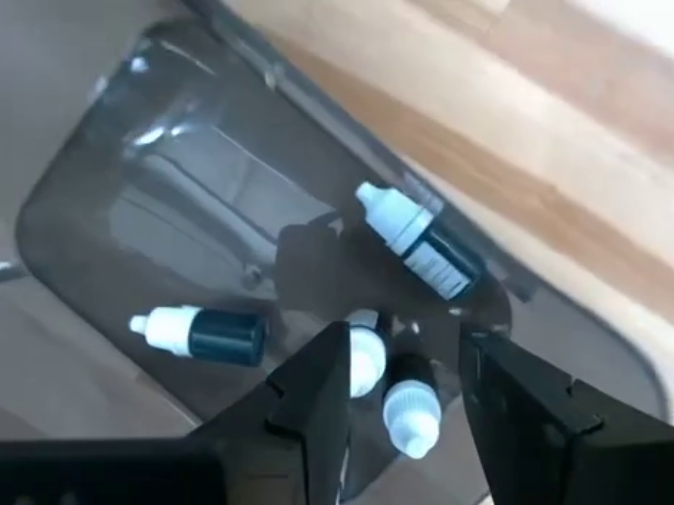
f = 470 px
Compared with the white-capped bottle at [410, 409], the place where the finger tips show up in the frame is higher.
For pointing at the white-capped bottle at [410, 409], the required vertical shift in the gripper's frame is down.
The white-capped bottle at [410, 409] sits 0.04 m from the gripper's fingertips.
